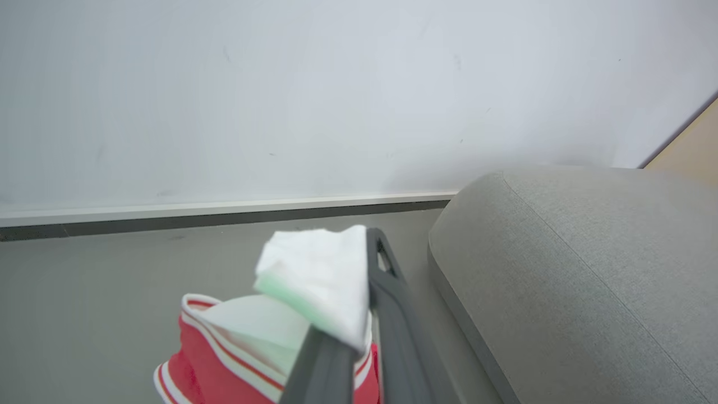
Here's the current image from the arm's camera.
Distance of the spot at pixel (x=449, y=25) from the lens?
50.0 cm.
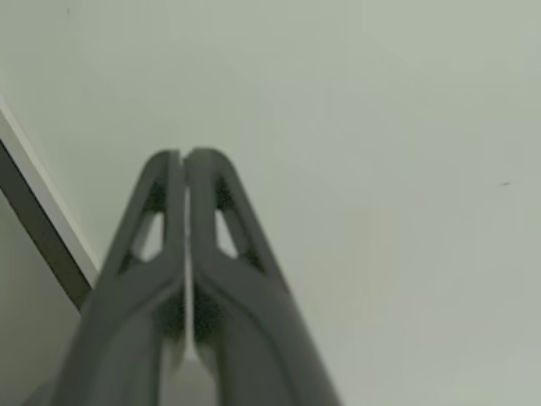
Distance of the spot at pixel (x=63, y=238) from the lens?
89.7 cm.
